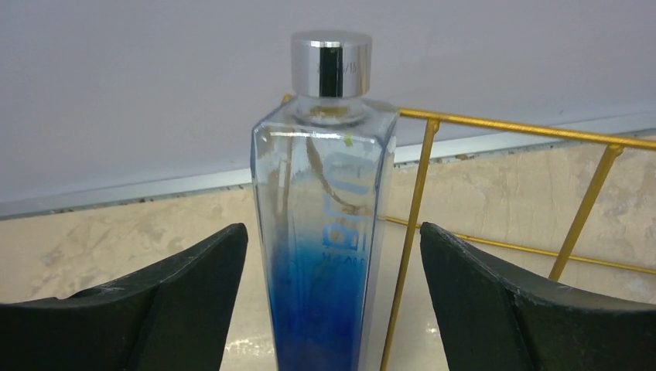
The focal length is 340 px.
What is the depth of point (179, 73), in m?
0.275
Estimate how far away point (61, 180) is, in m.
0.432
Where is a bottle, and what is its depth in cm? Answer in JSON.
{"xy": [324, 139], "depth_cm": 13.4}
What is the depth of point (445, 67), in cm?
29.6
